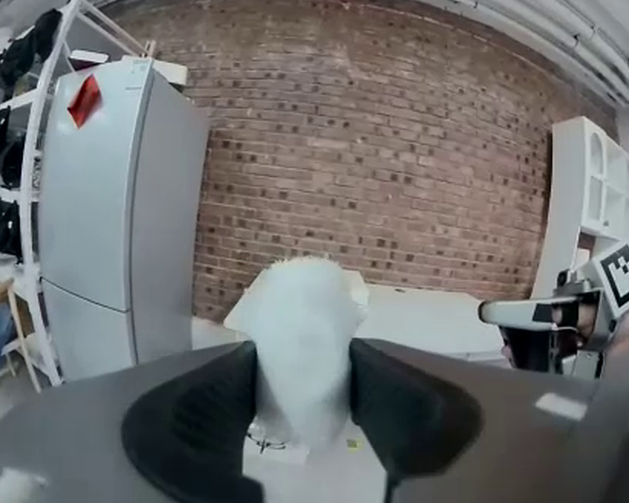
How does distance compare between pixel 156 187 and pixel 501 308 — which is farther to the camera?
pixel 156 187

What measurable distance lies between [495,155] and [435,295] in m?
0.936

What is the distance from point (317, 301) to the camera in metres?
0.096

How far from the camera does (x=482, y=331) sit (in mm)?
814

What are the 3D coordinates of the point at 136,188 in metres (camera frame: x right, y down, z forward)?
(-0.589, -0.199, 0.629)

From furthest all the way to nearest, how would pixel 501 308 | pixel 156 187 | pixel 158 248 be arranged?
pixel 158 248, pixel 156 187, pixel 501 308

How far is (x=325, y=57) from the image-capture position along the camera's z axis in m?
1.027

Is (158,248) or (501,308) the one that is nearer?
(501,308)

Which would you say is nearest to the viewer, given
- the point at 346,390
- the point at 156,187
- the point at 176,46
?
the point at 346,390

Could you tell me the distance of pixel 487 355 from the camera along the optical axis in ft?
2.255

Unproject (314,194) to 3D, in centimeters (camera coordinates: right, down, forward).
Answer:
(0.1, -29.6, 117.7)

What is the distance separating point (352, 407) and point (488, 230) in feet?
5.112

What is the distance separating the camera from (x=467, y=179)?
3.834 ft

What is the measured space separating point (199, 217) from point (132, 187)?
59.3 centimetres

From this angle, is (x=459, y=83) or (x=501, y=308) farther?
(x=459, y=83)

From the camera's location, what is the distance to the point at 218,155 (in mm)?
1129

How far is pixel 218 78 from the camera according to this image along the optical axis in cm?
104.0

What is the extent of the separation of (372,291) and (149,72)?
4.243 feet

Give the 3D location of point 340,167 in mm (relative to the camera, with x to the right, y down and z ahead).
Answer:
(138, -439, 1150)

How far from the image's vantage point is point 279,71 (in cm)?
104.0

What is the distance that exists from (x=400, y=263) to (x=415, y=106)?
35.20 inches

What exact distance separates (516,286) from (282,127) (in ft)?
5.950

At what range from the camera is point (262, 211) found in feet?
3.908
